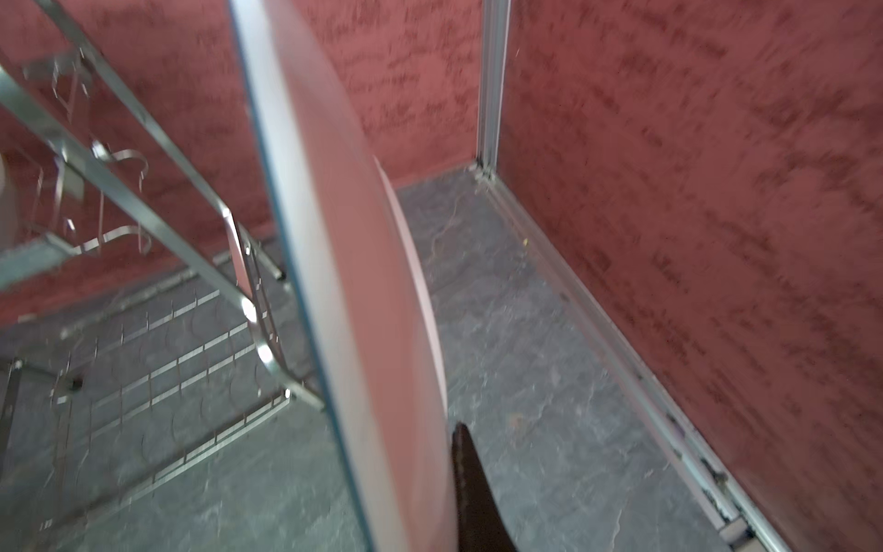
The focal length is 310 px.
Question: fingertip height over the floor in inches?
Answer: The tips are 13in up.

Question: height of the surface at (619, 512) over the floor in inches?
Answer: It's 0in up.

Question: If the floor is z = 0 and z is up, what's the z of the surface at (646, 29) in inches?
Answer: It's 11in up.

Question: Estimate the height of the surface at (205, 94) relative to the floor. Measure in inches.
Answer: Its height is 9in.

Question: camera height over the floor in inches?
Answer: It's 17in up.

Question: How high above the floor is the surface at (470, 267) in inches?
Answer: It's 0in up.

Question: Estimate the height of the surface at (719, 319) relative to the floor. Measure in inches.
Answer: It's 4in up.

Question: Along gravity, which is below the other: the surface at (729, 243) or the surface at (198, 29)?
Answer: It's the surface at (729, 243).

